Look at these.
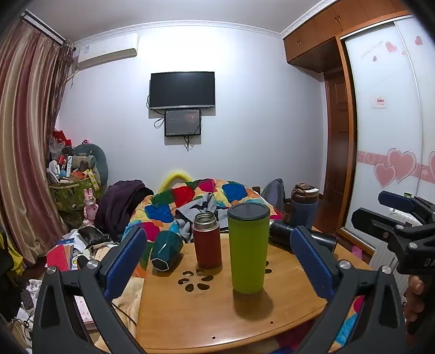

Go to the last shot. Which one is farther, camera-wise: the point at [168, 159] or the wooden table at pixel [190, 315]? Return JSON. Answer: {"value": "point at [168, 159]"}
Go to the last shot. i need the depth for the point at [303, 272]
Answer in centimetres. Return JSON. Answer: {"value_cm": 32}
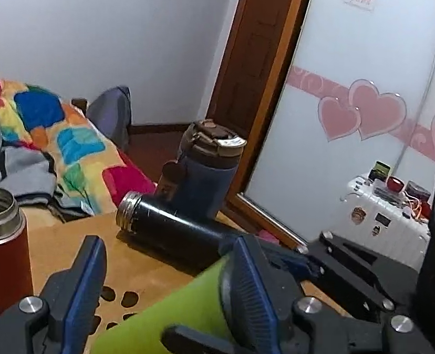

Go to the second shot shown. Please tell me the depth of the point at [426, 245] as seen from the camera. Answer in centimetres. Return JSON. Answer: {"value_cm": 81}
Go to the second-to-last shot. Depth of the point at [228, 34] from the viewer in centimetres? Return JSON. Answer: {"value_cm": 172}
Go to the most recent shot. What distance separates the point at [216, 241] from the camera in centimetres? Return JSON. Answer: {"value_cm": 39}
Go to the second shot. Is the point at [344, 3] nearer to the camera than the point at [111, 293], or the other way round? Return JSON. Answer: {"value": "point at [111, 293]"}
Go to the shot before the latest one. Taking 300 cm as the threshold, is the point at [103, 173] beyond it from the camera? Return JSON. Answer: {"value": false}
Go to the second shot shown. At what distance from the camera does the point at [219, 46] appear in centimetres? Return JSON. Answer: {"value_cm": 259}
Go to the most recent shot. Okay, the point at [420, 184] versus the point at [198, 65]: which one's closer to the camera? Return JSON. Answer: {"value": "point at [420, 184]"}
